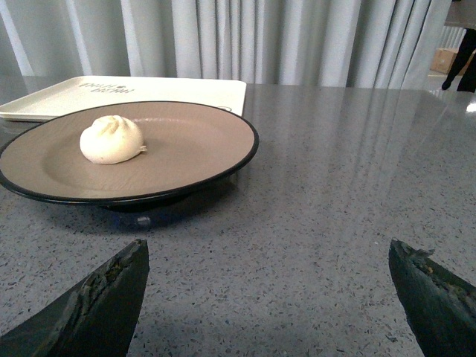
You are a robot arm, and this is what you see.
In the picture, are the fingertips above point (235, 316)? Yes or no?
Yes.
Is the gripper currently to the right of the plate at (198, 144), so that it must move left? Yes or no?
Yes.
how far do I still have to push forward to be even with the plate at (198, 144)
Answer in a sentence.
The forward distance from the fingertips along the approach axis to the plate at (198, 144) is 0.222 m.
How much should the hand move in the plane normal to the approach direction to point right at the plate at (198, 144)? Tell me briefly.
It's 0.051 m left and 0.056 m down.
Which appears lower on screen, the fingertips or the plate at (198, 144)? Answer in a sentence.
In the camera image, the fingertips appear lower than the plate at (198, 144).
